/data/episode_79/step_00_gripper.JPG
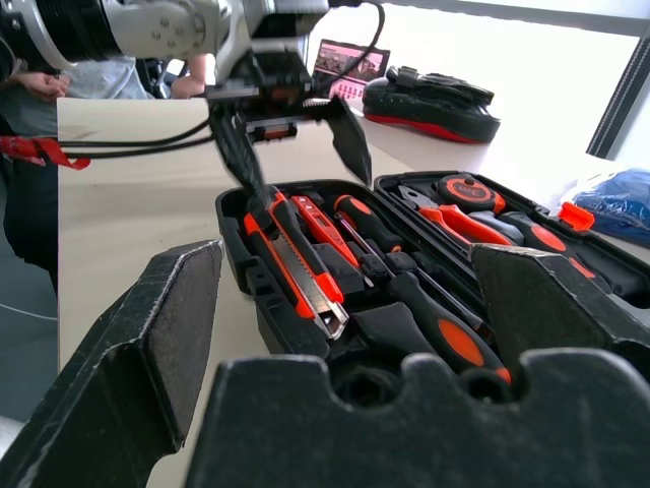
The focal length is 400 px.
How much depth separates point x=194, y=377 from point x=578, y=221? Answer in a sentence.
With point x=194, y=377 set to zero depth, point x=578, y=221 sits at 26.8 centimeters.

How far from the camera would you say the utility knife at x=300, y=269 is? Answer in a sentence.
The utility knife at x=300, y=269 is at a depth of 24.3 centimeters.

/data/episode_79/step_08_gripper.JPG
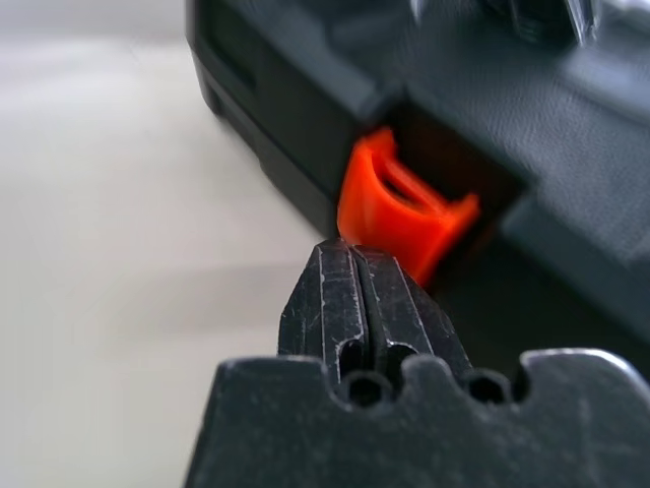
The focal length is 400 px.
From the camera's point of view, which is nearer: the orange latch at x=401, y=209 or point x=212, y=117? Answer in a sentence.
In the depth comparison of the orange latch at x=401, y=209 and point x=212, y=117, the closer one is the orange latch at x=401, y=209.

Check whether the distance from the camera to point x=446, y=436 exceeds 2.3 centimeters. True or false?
True

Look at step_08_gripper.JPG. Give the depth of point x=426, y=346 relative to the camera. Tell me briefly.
In camera coordinates, point x=426, y=346 has a depth of 6.1 centimeters.

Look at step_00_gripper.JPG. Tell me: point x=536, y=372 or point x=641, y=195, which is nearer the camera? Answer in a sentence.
In the comparison between point x=536, y=372 and point x=641, y=195, the closer to the camera is point x=536, y=372.

